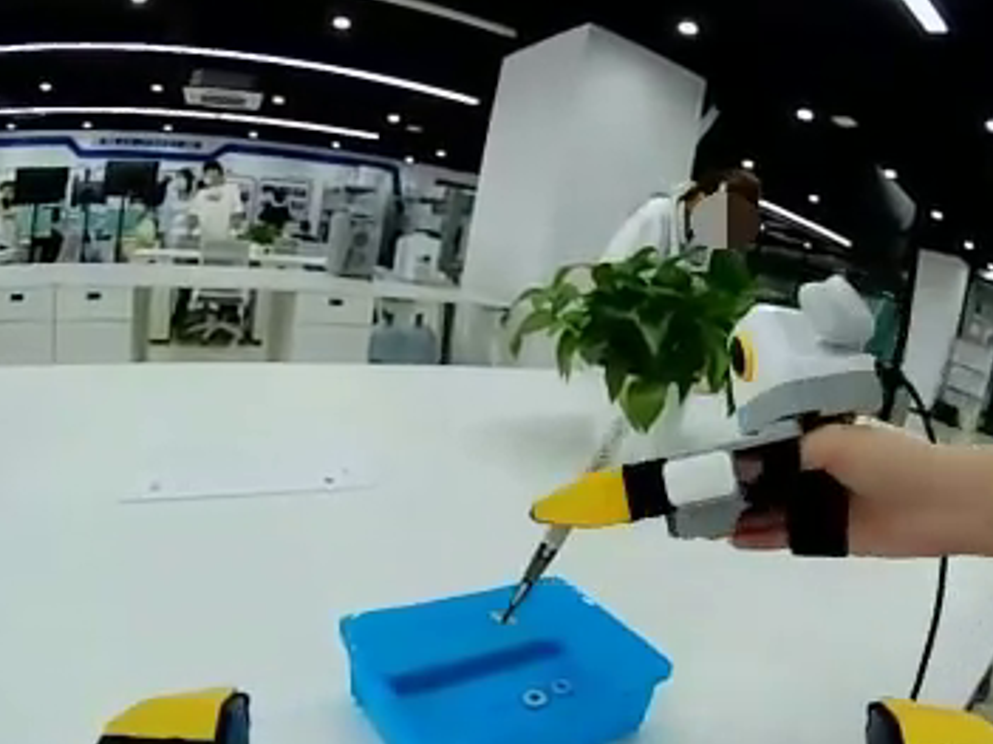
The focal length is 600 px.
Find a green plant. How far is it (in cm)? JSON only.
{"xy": [649, 318], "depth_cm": 76.6}
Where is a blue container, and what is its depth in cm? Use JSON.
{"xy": [479, 700], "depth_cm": 34.5}
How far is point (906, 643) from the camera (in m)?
0.469
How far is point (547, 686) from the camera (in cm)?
37.1
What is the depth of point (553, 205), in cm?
297.7
